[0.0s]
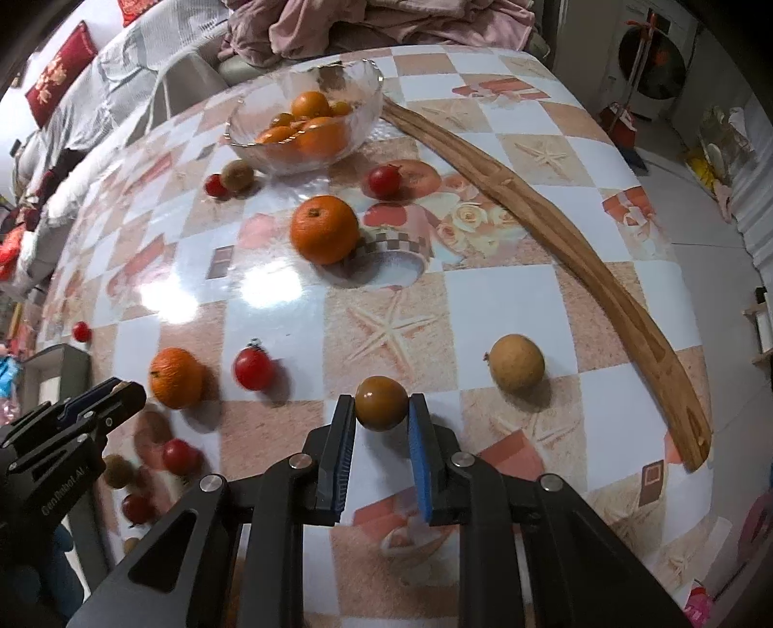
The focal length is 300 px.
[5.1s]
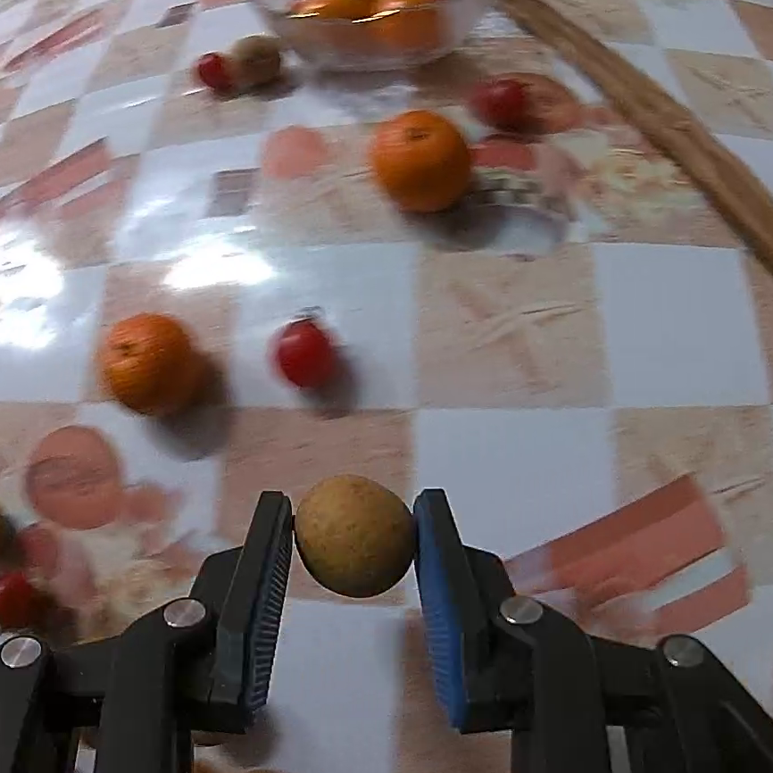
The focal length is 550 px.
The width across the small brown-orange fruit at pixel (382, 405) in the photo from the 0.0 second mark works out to 0.8 inches.
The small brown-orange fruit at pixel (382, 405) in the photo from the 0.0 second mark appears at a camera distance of 4.2 inches.
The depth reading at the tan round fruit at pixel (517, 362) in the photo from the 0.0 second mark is 4.5 inches.
